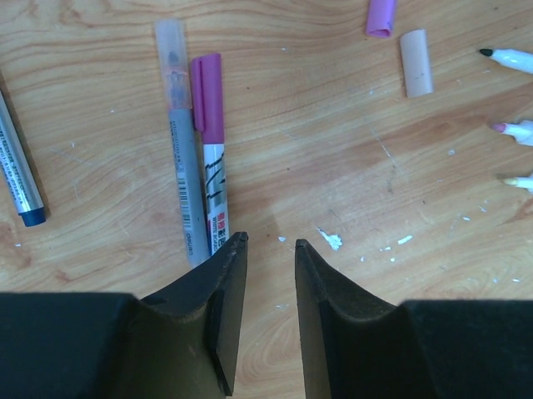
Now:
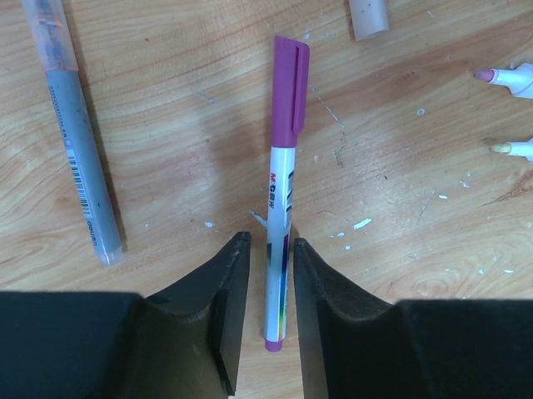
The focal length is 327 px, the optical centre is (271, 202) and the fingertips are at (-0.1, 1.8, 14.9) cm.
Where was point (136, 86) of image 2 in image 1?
[235, 123]
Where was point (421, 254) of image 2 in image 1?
[450, 266]
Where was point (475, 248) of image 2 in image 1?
[490, 261]
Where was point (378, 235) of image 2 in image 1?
[417, 249]
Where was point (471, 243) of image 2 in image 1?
[487, 256]
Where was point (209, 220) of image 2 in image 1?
[282, 235]
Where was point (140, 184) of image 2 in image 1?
[229, 203]
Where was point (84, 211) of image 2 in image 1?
[185, 225]
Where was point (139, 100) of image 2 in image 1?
[236, 134]
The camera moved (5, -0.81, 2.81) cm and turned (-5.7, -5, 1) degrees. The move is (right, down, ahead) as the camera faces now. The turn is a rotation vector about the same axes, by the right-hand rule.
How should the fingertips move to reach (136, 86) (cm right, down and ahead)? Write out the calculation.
Same point in image 1: (235, 123)
Lens distortion: small
Corrected for the turn = (235, 123) rotated by (5.7, 5, -1) degrees = (261, 89)
Disparity in x = 261 - 136 = 125 px
Pixels from centre = 261 - 271 = -10 px
Depth = (focal length * move right - pixels from centre * move ahead) / disparity = (327 * 5 - (-10) * 2.81) / 125 = (1635 - (-28.1)) / 125 = 1663.1 / 125 = 13.3 cm
Right of the camera = (x - centre x) * depth / focal length = (136 - 271) * 13.3 / 327 = -5.5 cm
Down from the camera = (y - centre y) * depth / focal length = (86 - 202) * 13.3 / 327 = -4.7 cm
From the fingertips = (right, down, depth) - fingertips = (-5.5, -4.7, 13.3) - (-0.1, 1.8, 14.9) = (-5.4, -6.5, -1.6) cm
Between the fingers? no
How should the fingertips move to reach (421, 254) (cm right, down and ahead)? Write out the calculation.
Same point in image 1: (450, 266)
Lens distortion: small
Corrected for the turn = (450, 266) rotated by (5.7, 5, -1) degrees = (487, 232)
Disparity in x = 487 - 421 = 66 px
Pixels from centre = 487 - 271 = 216 px
Depth = (focal length * move right - pixels from centre * move ahead) / disparity = (327 * 5 - 216 * 2.81) / 66 = (1635 - 606.96) / 66 = 1028.04 / 66 = 15.6 cm
Right of the camera = (x - centre x) * depth / focal length = (421 - 271) * 15.6 / 327 = 7.2 cm
Down from the camera = (y - centre y) * depth / focal length = (254 - 202) * 15.6 / 327 = 2.5 cm
From the fingertips = (right, down, depth) - fingertips = (7.2, 2.5, 15.6) - (-0.1, 1.8, 14.9) = (7.3, 0.7, 0.7) cm
Between the fingers? no
